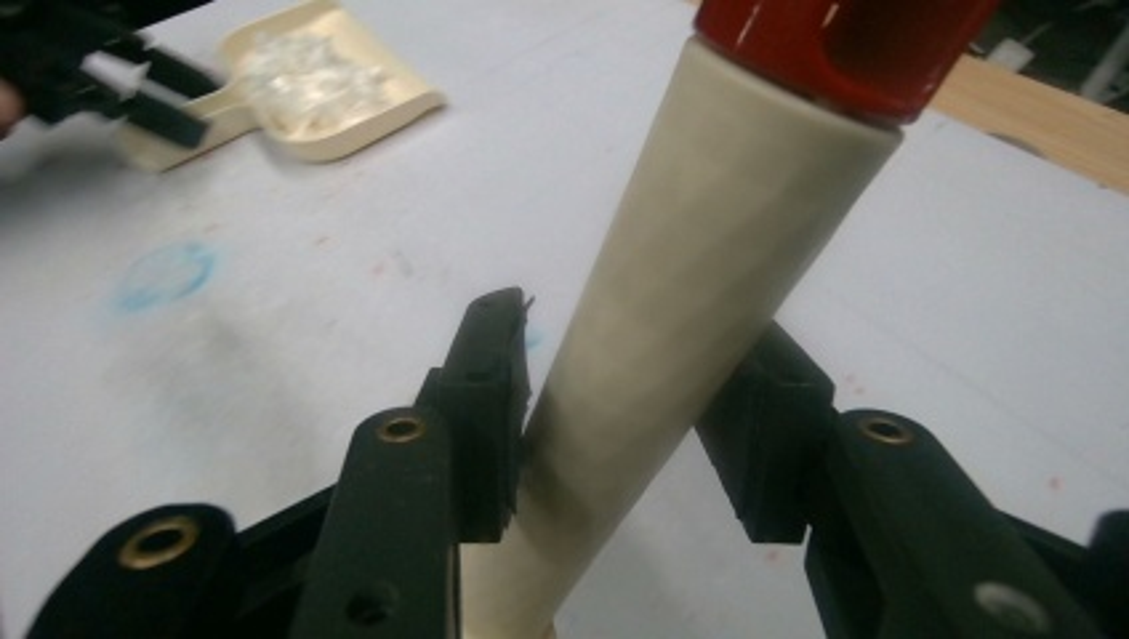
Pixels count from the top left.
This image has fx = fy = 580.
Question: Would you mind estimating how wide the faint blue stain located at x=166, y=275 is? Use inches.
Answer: Approximately 2.0 in.

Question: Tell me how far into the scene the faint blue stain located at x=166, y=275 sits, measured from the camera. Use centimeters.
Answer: Approximately 31.1 cm.

